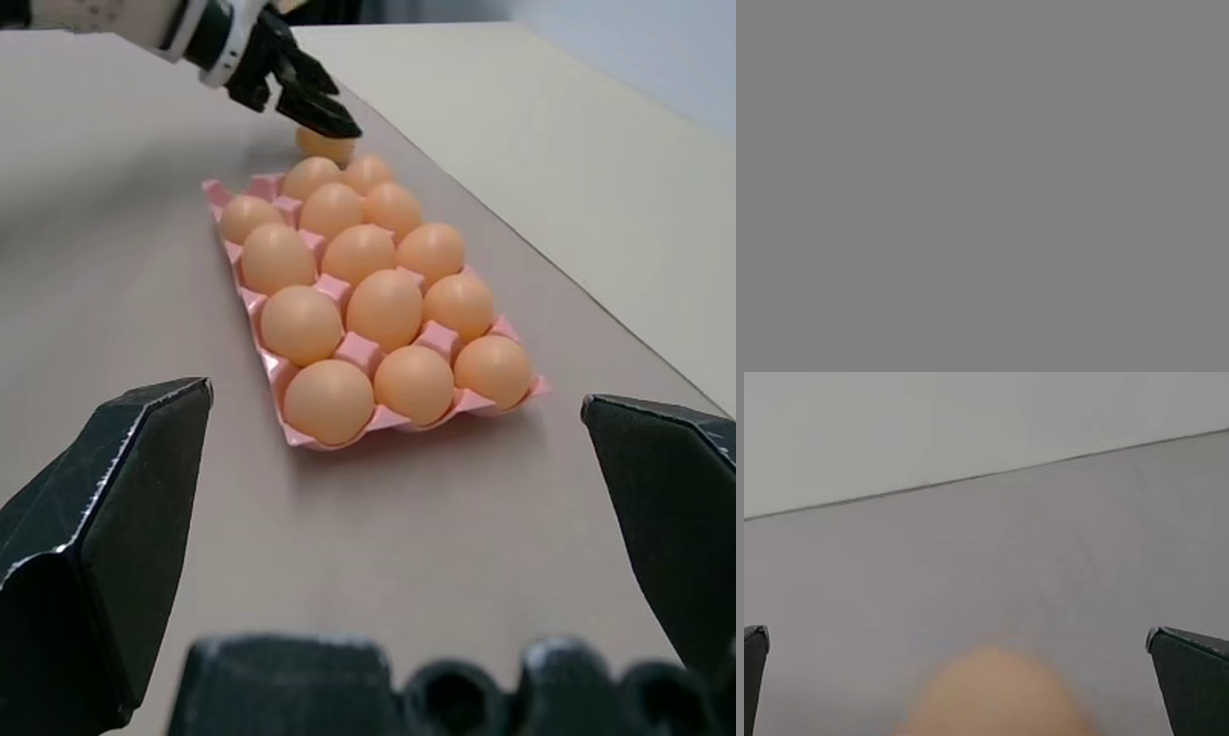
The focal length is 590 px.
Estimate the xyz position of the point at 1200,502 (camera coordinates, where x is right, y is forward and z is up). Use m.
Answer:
(0.062, 0.184, 0.014)

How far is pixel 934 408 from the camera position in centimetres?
20.0

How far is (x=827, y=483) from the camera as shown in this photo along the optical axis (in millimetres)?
178

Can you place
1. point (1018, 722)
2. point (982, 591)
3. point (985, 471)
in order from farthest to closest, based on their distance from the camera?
point (985, 471)
point (982, 591)
point (1018, 722)

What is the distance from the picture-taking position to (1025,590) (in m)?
0.160

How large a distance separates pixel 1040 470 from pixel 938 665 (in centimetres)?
7.7

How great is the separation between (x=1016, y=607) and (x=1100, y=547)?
0.108 feet

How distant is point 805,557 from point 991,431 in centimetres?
7.4

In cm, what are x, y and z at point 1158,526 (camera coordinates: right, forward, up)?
(4.9, 17.7, 0.7)

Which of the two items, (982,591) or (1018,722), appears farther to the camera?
(982,591)

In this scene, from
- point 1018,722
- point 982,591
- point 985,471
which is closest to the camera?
point 1018,722

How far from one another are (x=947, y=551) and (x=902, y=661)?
4.0 centimetres

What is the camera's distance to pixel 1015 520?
17.6 cm

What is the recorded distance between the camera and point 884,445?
189mm

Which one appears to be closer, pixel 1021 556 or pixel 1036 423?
pixel 1021 556

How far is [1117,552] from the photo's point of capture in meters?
0.170

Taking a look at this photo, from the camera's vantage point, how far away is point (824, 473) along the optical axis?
7.10 inches

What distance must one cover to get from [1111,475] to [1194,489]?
0.024 metres

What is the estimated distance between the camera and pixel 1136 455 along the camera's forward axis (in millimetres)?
194

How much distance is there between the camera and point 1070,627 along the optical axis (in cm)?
15.2

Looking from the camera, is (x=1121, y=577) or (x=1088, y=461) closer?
(x=1121, y=577)

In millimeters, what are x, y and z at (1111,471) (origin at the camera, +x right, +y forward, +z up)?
(38, 190, 25)
